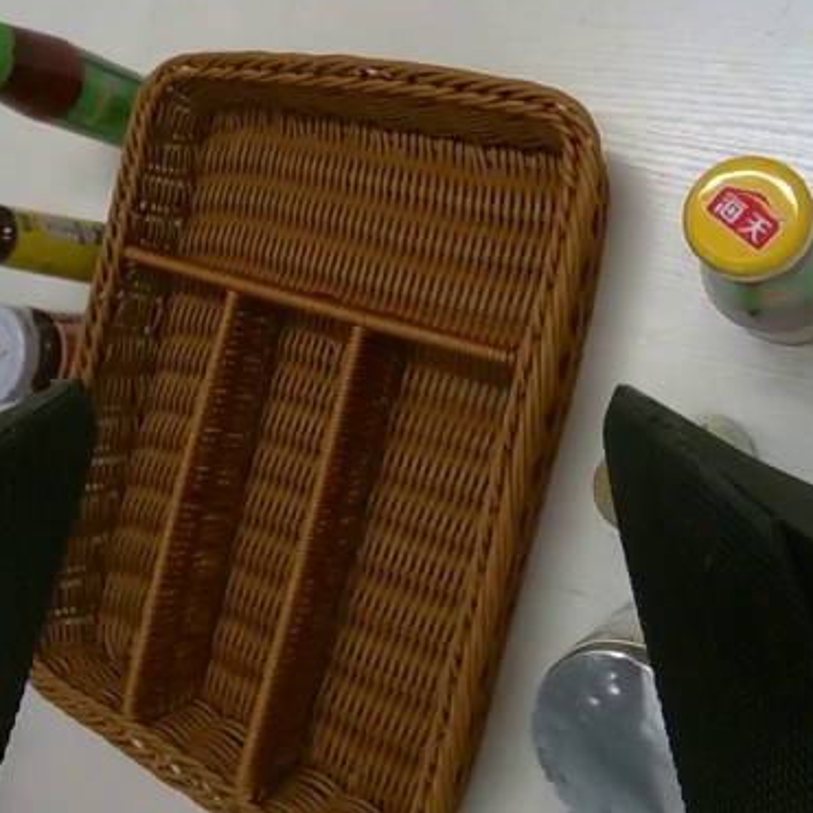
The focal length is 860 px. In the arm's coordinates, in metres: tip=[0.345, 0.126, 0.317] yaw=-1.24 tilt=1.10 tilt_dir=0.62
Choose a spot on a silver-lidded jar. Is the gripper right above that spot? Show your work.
Silver-lidded jar: pixel (599, 728)
Going straight down, the gripper lands at: (681, 418)
Gap right in the image ~ -0.002 m
Gap up in the image ~ -0.100 m
Image right, in the arm's axes = (cos(yaw), sin(yaw)) = (cos(-1.24), sin(-1.24)) = (0.325, -0.946)
Image up, in the arm's axes = (-sin(yaw), cos(yaw)) = (0.946, 0.325)
Move = gap right * image right + gap up * image up = -0.002 * (0.325, -0.946) + (-0.100) * (0.946, 0.325) = (-0.095, -0.031) m
Target = tip + move = (0.345, 0.126) + (-0.095, -0.031) = (0.250, 0.095) m
Distance to move = sqrt((-0.095)**2 + (-0.031)**2) = 0.100 m
Lined up (within 0.02 m)? 0.100 >= 0.02, so no
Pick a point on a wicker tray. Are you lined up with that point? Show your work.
Wicker tray: pixel (224, 542)
Going straight down, the gripper lands at: (681, 418)
Gap right in the image ~ -0.265 m
Gap up in the image ~ -0.076 m
Image right, in the arm's axes = (cos(yaw), sin(yaw)) = (cos(-1.24), sin(-1.24)) = (0.325, -0.946)
Image up, in the arm's axes = (-sin(yaw), cos(yaw)) = (0.946, 0.325)
Move = gap right * image right + gap up * image up = -0.265 * (0.325, -0.946) + (-0.076) * (0.946, 0.325) = (-0.158, 0.226) m
Target = tip + move = (0.345, 0.126) + (-0.158, 0.226) = (0.187, 0.352) m
Distance to move = sqrt((-0.158)**2 + 0.226**2) = 0.276 m
Lined up (within 0.02 m)? 0.276 >= 0.02, so no
